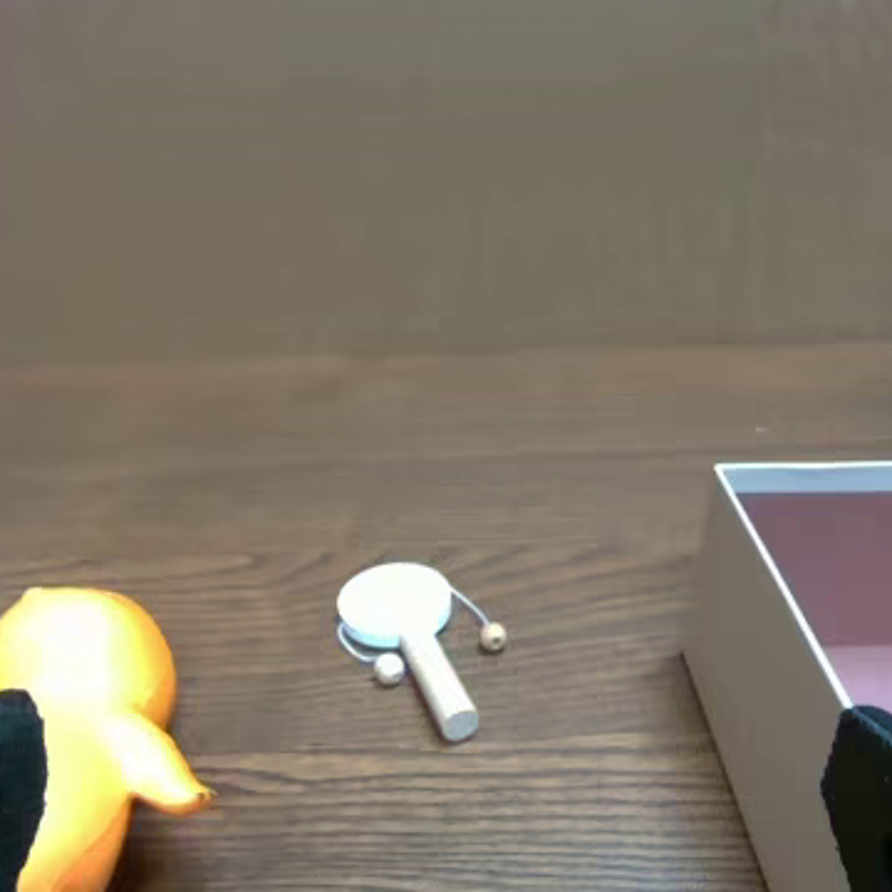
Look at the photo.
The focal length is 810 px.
- How far forward along the gripper's axis does the orange toy near <73, 645> sit relative to the gripper's fingertips?
A. 2.6 inches
B. 5.4 inches
C. 11.2 inches
- B. 5.4 inches
- Give me the depth of the wooden handle near <452, 707>.
A. 11.6 inches
B. 23.5 inches
- A. 11.6 inches
- left or right of the jaws: the orange toy near <73, 645>
A. left
B. right
- A. left
